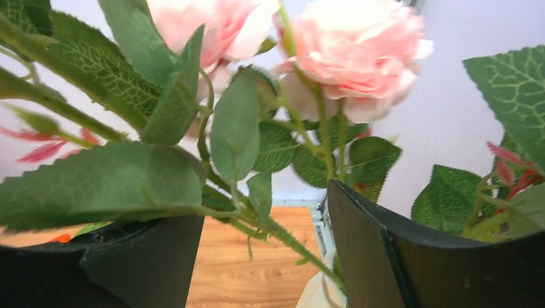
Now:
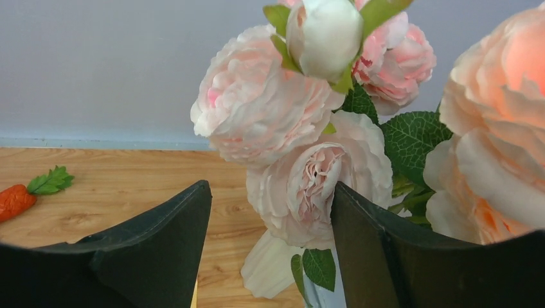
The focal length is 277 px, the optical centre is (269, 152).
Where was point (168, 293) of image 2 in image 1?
on the gripper
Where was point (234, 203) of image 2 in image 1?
[275, 266]
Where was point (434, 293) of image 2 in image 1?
on the gripper
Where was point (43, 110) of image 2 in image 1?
hidden
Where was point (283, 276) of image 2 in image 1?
out of view
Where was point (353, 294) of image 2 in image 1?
on the gripper
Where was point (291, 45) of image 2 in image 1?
out of view
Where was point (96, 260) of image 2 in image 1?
on the gripper
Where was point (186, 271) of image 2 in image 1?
on the gripper
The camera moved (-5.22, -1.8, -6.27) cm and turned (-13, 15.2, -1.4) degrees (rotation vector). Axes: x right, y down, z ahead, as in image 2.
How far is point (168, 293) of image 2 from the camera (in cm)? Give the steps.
In image 1: it moves with the camera, so can't triangulate
Depth ≈ 8.9 cm
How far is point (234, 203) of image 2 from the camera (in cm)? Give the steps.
In image 1: (275, 266)
Lens distortion: small
Without the rotation = (275, 266) rotated by (13, -15.2, 1.4) degrees = (200, 199)
Shift in x = 200 − 234 = -34 px
Pixels from centre = 200 − 269 = -69 px
Depth = (focal length × move right − pixels from centre × move ahead) / shift = (277 × (-5.22) − (-69) × (-6.27)) / (-34) = (-1445.94 − 432.63) / (-34) = -1878.57 / (-34) = 55.3 cm
